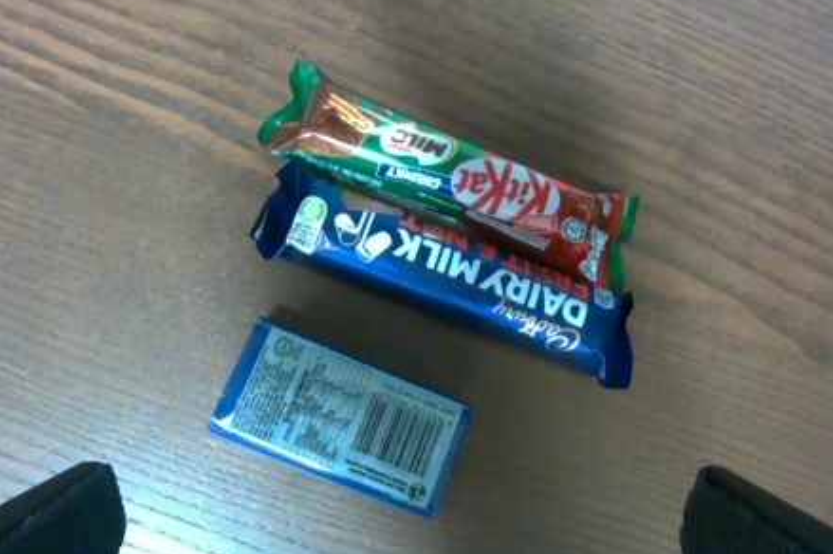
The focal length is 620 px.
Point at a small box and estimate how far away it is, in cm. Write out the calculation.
Pixel: (338, 412)
Opposite edges: (232, 372), (450, 466)
Apparent size = sqrt((450 - 232)^2 + (466 - 372)^2) = 237 px
Real size ≈ 7.5 cm
Depth = focal length * real size / apparent size = 620 * 7.5 / 237 = 19.6 cm
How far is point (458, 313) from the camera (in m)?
0.22
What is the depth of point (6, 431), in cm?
20.0
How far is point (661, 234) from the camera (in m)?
0.25
